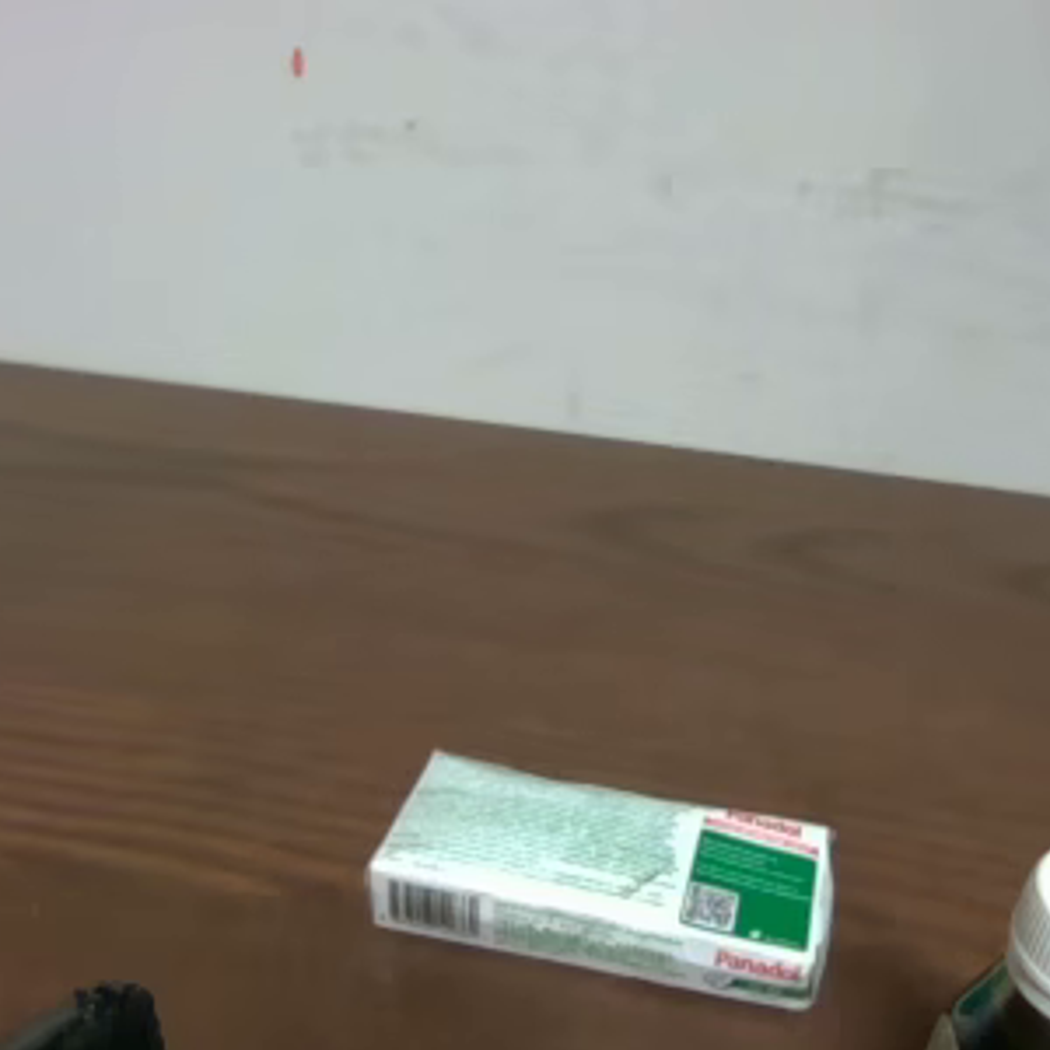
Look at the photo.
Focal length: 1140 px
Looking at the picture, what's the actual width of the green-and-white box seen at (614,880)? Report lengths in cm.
4.8
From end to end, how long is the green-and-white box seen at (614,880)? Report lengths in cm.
12.1
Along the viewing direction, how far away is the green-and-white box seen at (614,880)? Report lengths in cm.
30.4
